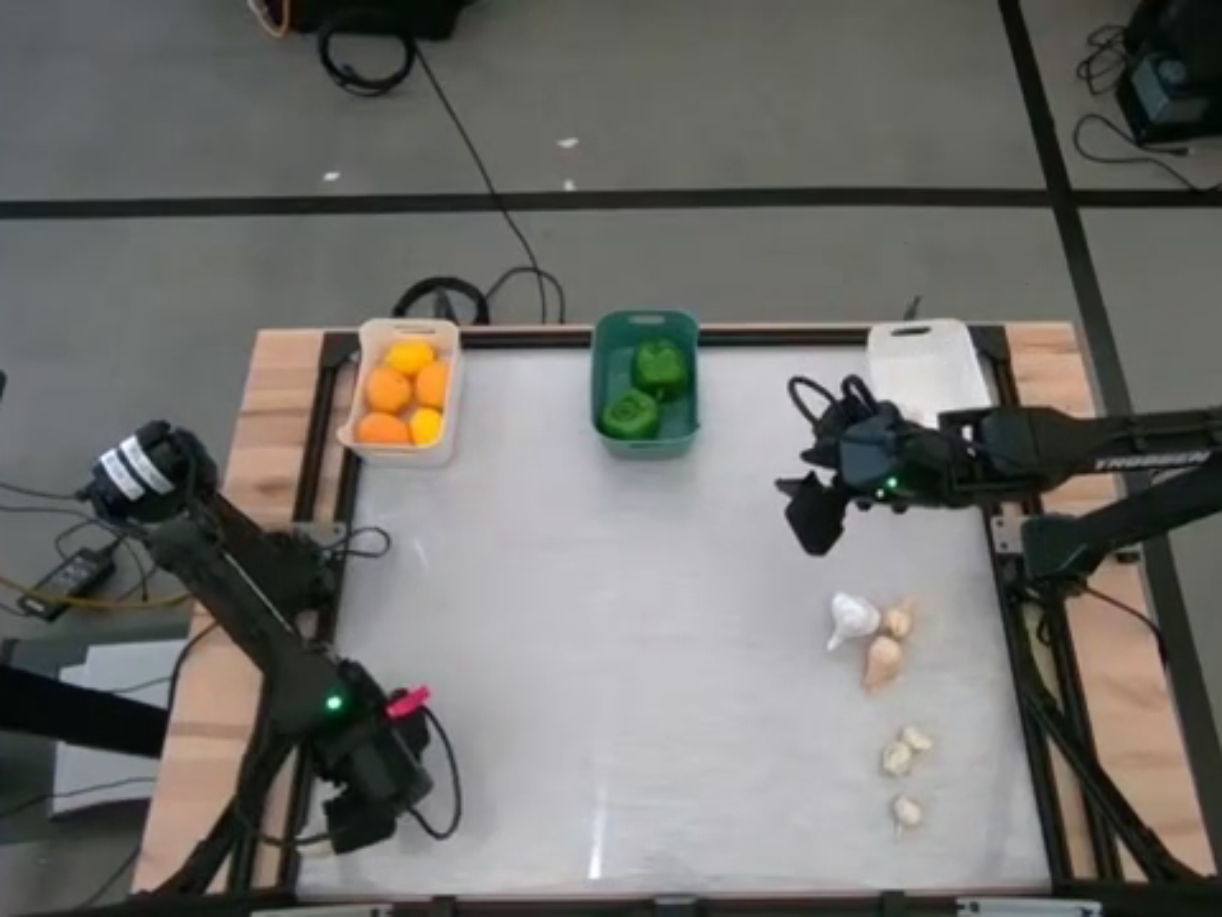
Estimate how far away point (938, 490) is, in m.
0.716
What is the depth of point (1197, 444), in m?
0.658
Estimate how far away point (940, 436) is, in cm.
70.1
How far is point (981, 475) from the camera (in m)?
0.689
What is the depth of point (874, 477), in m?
0.674
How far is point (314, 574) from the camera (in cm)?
91.7
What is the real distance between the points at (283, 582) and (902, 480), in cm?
66.0
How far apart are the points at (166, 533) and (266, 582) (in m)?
0.248
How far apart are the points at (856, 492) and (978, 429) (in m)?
0.138
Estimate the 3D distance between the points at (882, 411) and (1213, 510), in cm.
32.3
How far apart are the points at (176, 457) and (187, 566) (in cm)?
9.7
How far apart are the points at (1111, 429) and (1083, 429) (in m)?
0.022
